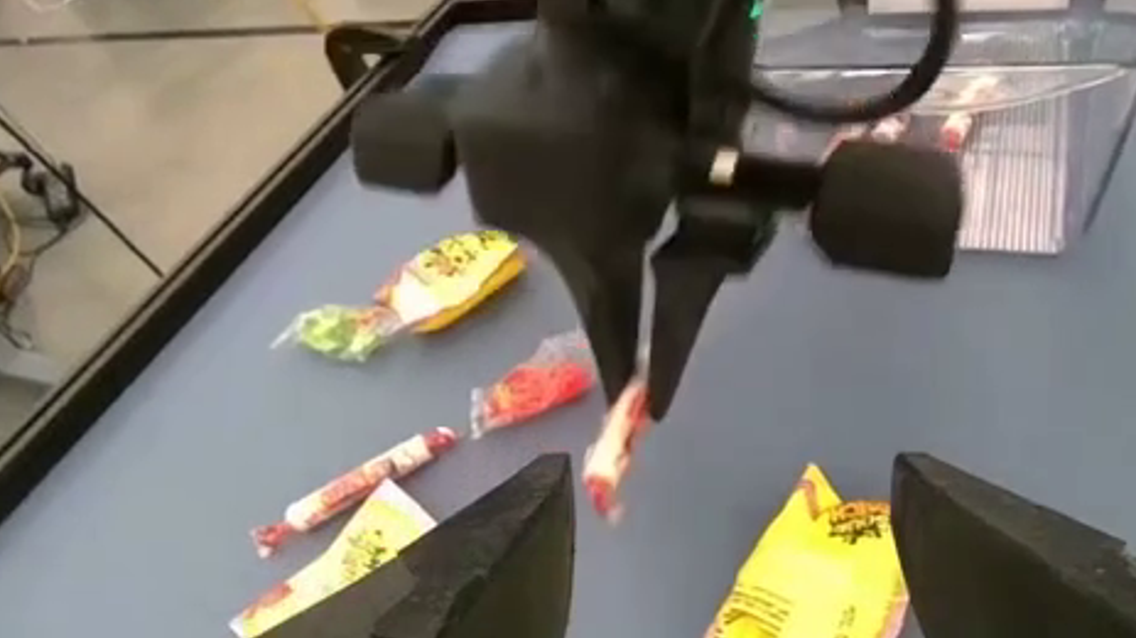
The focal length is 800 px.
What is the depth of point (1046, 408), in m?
0.301
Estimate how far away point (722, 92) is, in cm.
21.3
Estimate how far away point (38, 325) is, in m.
1.970
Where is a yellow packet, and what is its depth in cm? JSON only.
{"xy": [815, 585], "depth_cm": 24.7}
